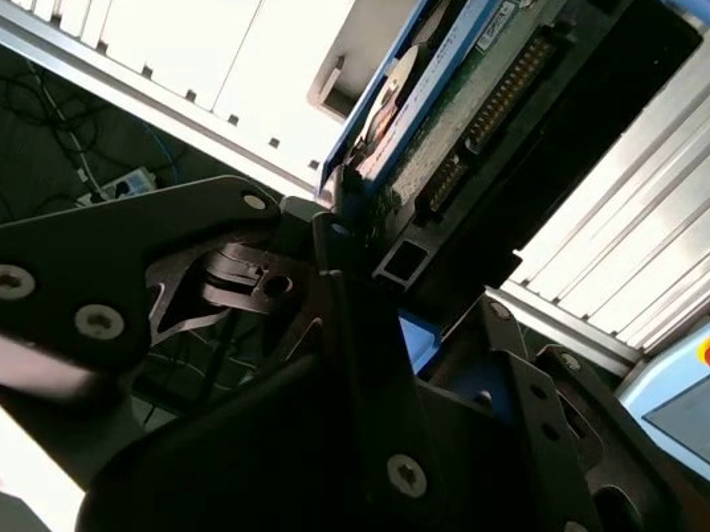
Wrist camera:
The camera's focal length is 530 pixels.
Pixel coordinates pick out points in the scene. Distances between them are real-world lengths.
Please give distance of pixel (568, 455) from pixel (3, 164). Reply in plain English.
Best guess: 65.1 inches.
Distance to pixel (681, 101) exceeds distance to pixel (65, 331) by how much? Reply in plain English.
14.2 inches more distance.
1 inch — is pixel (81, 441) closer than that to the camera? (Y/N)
N
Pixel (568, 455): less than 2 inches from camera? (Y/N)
N
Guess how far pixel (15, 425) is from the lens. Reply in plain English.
Depth: 2.5 inches.
